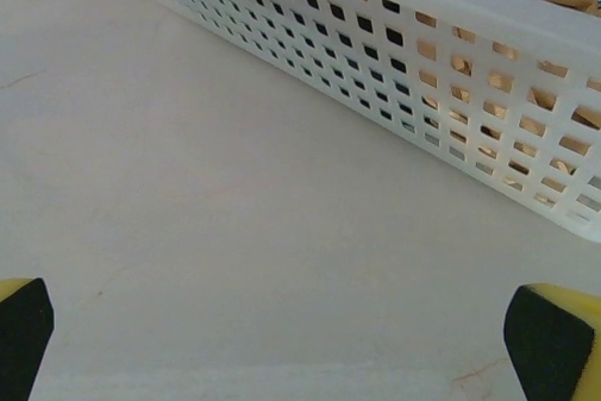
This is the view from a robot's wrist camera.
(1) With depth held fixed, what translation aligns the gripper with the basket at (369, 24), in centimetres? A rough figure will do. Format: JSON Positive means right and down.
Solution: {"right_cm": 3, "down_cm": -4}
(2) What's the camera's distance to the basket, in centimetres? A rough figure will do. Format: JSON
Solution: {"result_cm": 14}
